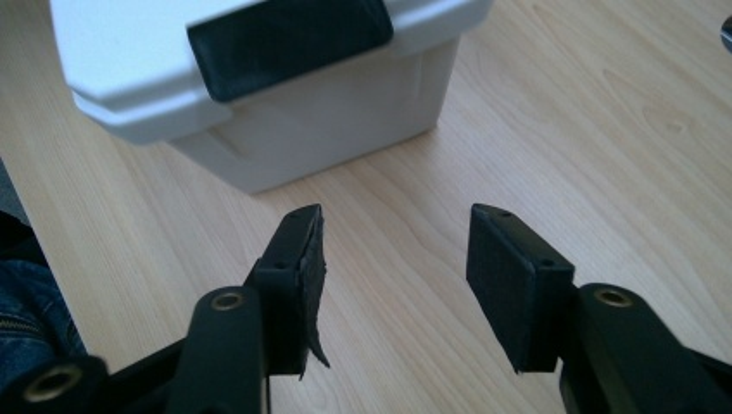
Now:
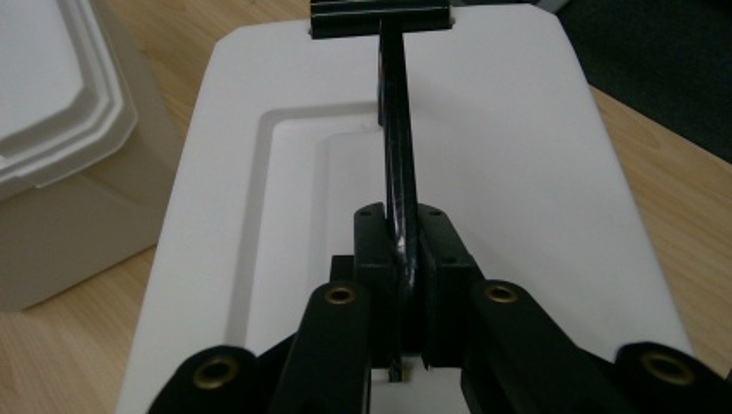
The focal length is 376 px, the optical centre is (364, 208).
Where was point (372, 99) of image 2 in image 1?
out of view
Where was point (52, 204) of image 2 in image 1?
[367, 80]
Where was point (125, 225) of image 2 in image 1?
[385, 120]
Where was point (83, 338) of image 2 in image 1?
hidden
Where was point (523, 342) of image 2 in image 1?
on the gripper
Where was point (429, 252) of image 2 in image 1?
on the gripper
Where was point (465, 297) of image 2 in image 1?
on the gripper
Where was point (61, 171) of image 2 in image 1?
[423, 39]
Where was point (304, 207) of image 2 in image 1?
out of view
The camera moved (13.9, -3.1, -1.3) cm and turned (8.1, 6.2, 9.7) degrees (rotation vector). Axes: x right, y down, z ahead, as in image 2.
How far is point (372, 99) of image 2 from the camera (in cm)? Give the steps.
In image 1: out of view, so can't triangulate
Depth ≈ 16.6 cm
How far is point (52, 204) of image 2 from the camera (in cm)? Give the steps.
In image 1: (367, 80)
Lens distortion: small
Corrected for the turn = (367, 80) rotated by (-8.1, -6.2, -9.7) degrees = (310, 141)
Disparity in x = 310 − 52 = 258 px
Pixels from centre = 310 − 364 = -54 px
Depth = (focal length × move right − pixels from centre × move ahead) ÷ disparity = (376 × 13.9 − (-54) × (-1.3)) ÷ 258 = (5226.4 − 70.2) ÷ 258 = 5156.2 ÷ 258 = 20.0 cm
